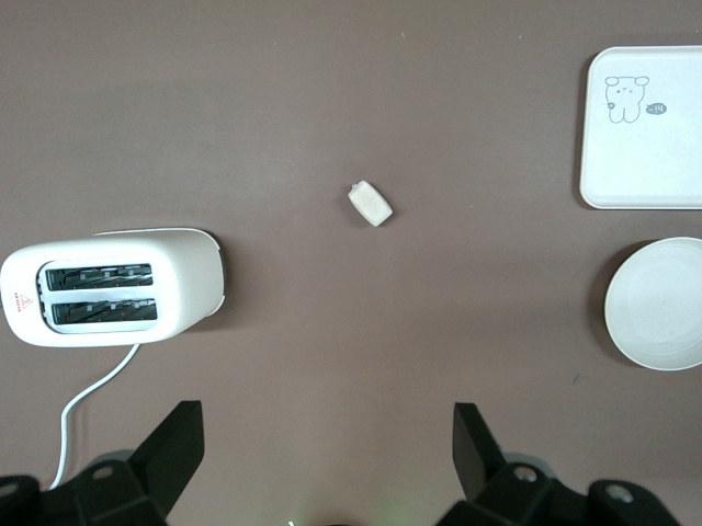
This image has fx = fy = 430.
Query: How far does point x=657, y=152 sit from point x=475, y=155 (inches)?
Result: It's about 10.1 inches.
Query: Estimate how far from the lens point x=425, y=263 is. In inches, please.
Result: That's 25.1 inches.
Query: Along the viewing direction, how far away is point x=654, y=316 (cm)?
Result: Its depth is about 63.3 centimeters.
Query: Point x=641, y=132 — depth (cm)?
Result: Somewhere near 59.5 centimeters.
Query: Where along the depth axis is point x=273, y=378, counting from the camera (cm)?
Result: Approximately 67.1 centimeters.
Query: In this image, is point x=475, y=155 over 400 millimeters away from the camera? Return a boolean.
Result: True
